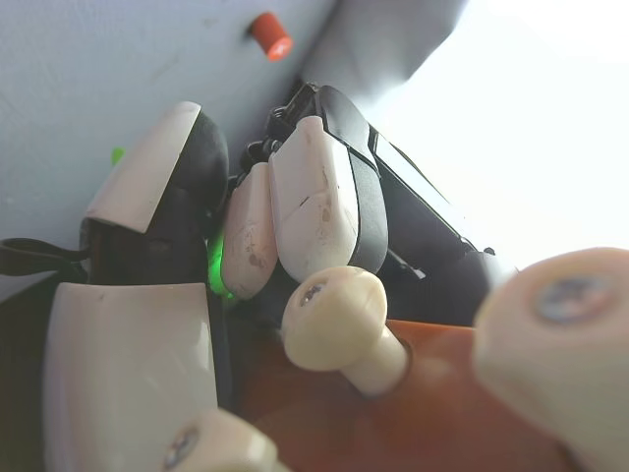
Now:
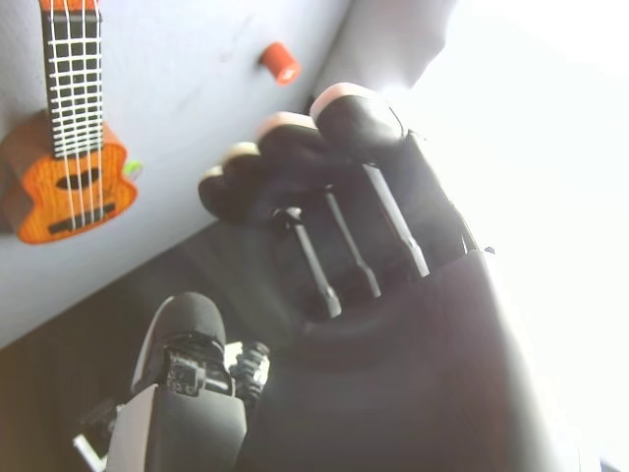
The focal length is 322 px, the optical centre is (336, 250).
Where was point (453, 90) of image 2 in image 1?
[451, 85]
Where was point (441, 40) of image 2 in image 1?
[450, 27]
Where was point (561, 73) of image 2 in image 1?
[564, 78]
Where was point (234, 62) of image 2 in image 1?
[220, 28]
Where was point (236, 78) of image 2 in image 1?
[221, 47]
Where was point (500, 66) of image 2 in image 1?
[503, 64]
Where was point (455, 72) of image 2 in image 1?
[456, 65]
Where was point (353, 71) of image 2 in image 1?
[347, 53]
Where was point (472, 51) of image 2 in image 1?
[476, 45]
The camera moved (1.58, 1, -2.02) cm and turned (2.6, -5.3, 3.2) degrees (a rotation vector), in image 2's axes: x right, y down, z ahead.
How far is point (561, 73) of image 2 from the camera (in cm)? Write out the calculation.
Match in image 1: (564, 78)
Lens distortion: small
Without the rotation = (564, 78) rotated by (-2.6, 5.3, -3.2) degrees = (595, 71)
Shift in x = 595 − 561 = 34 px
Pixels from centre = 595 − 336 = 259 px
Depth = (focal length × move right − pixels from centre × move ahead) / shift = (322 × 1.58 − 259 × (-2.02)) / 34 = (508.76 − (-523.18)) / 34 = 1031.94 / 34 = 30.4 cm
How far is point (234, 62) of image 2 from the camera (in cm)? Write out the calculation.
Match in image 1: (220, 28)
Lens distortion: small
Without the rotation = (220, 28) rotated by (-2.6, 5.3, -3.2) degrees = (244, 60)
Shift in x = 244 − 234 = 10 px
Pixels from centre = 244 − 336 = -92 px
Depth = (focal length × move right − pixels from centre × move ahead) / shift = (322 × 1.58 − (-92) × (-2.02)) / 10 = (508.76 − 185.84) / 10 = 322.92 / 10 = 32.3 cm
